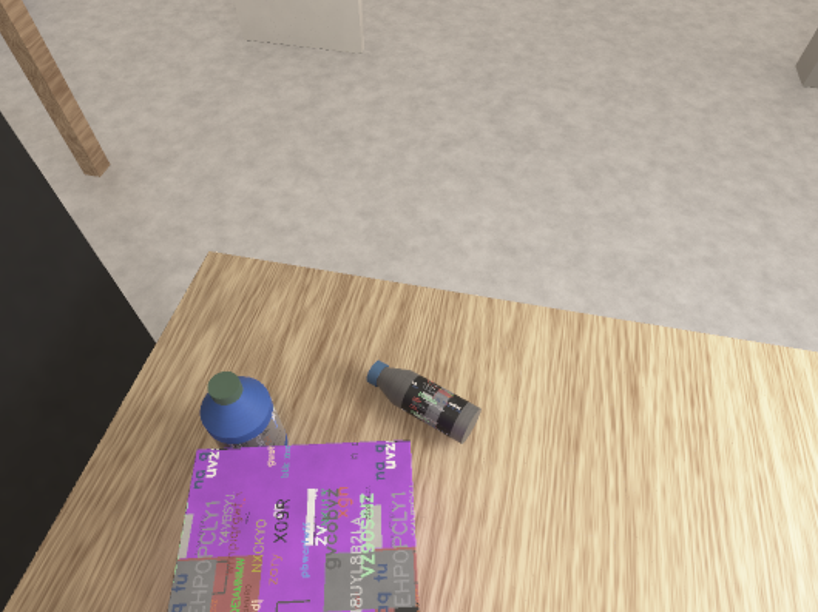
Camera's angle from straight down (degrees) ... 38°
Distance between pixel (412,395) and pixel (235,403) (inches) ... 7.8 inches
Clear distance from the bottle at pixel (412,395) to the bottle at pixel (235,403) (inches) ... 4.3 inches
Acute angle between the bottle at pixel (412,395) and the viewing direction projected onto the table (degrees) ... 58°
